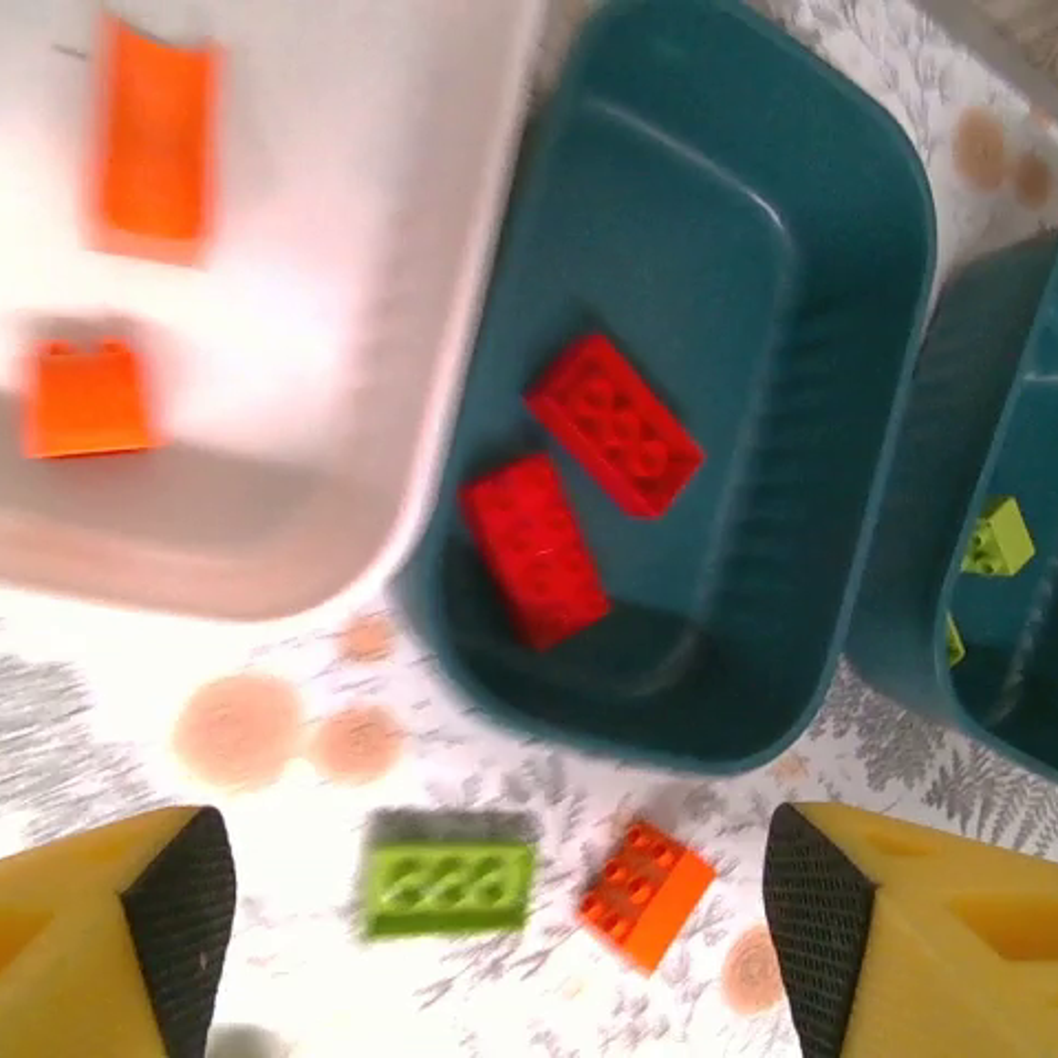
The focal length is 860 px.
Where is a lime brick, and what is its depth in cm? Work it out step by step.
Location: (448, 878)
Edge pixels: (446, 844), (450, 932)
Size in pixels = √((450 − 446)² + (932 − 844)²) = 88 px
True size ≈ 3.3 cm
Depth = focal length × true size ÷ size in pixels = 860 × 3.3 ÷ 88 = 32.2 cm
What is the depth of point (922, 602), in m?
0.336
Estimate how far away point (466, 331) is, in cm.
24.0
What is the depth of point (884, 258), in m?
0.323
